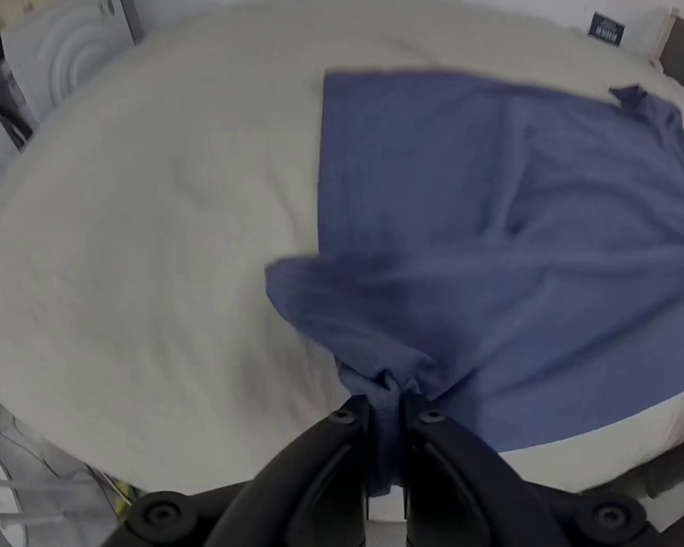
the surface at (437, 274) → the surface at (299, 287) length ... 7.4 centimeters
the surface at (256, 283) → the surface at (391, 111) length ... 18.4 centimeters
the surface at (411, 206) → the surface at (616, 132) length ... 29.0 centimeters
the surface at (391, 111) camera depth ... 23.2 centimeters
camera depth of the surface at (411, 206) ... 18.1 centimeters
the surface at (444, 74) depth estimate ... 26.2 centimeters
